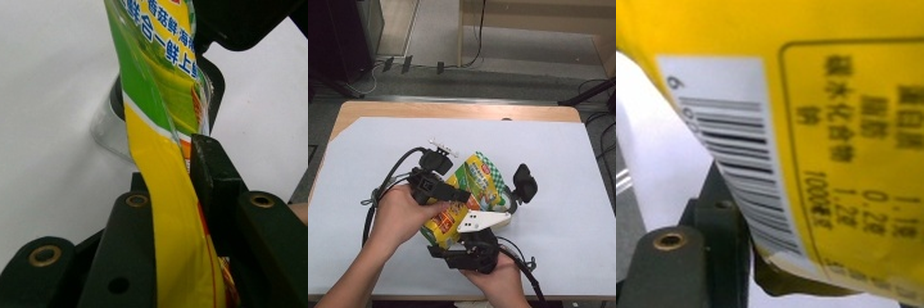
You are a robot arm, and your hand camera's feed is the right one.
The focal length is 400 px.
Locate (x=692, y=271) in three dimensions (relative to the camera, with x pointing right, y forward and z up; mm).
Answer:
(-13, 67, -20)

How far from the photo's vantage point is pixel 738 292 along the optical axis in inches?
3.28

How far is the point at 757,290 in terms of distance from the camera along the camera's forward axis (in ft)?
0.620

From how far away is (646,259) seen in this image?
70 mm

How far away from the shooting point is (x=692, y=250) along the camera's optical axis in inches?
2.88

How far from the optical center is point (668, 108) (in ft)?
0.984

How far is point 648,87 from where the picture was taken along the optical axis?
327 mm

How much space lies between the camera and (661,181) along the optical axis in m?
0.256

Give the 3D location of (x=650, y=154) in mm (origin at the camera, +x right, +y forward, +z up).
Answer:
(-82, 276, 0)

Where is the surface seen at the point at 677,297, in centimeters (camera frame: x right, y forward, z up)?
(-1.4, 6.1, -2.2)

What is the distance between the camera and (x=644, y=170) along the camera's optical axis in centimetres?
26.7

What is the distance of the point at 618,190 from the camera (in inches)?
51.06
